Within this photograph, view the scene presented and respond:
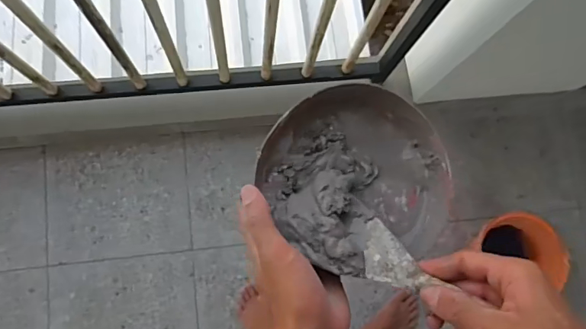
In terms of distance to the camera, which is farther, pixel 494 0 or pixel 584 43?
pixel 584 43

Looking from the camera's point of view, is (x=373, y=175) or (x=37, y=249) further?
(x=37, y=249)

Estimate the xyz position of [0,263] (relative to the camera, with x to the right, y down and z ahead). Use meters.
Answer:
(-0.830, 0.280, 1.326)

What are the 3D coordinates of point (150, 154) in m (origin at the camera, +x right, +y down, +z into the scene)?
(-0.420, -0.028, 1.382)

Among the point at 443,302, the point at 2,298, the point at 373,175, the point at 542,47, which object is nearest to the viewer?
the point at 443,302

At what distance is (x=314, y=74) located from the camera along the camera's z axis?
3.999 feet

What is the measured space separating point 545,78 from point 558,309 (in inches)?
57.89

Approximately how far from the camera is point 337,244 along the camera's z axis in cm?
37.6

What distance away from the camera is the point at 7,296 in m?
1.304

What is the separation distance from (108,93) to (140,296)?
22.57 inches

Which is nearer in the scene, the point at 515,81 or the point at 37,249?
the point at 37,249

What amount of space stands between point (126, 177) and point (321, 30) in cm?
75.8

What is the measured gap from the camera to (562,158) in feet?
5.033

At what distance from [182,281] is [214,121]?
48.6cm

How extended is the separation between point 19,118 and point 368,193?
1.317 meters

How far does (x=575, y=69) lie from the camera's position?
4.827 feet

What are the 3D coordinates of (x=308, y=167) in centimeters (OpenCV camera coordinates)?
(1.4, 0.3, 41.6)

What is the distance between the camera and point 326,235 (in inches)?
14.95

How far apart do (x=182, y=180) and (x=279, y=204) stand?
1066 mm

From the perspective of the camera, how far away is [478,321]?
0.304 metres

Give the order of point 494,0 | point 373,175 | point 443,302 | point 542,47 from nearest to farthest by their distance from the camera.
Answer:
point 443,302 < point 373,175 < point 494,0 < point 542,47

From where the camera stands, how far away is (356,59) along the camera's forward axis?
3.950 ft

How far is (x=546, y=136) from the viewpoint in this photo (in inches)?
59.70
